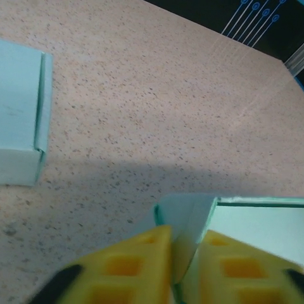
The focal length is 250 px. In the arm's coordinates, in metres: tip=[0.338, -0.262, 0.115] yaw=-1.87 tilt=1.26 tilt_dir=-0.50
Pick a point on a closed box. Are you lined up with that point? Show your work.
Closed box: pixel (6, 114)
Spot straight below the gripper: (183, 242)
Gap right in the picture ≈ -0.092 m
Gap up in the picture ≈ 0.082 m
Picture right, in the arm's axes = (cos(yaw), sin(yaw)) = (cos(-1.87), sin(-1.87)) = (-0.295, -0.956)
Picture up, in the arm's axes = (-sin(yaw), cos(yaw)) = (0.956, -0.295)
Move = gap right × picture right + gap up × picture up = -0.092 × (-0.295, -0.956) + 0.082 × (0.956, -0.295) = (0.106, 0.064) m
Goal = tip + move = (0.338, -0.262) + (0.106, 0.064) = (0.444, -0.198) m
Distance to move = √(0.106² + 0.064²) = 0.124 m
Lined up (within 0.02 m)? 0.124 ≥ 0.02, so no
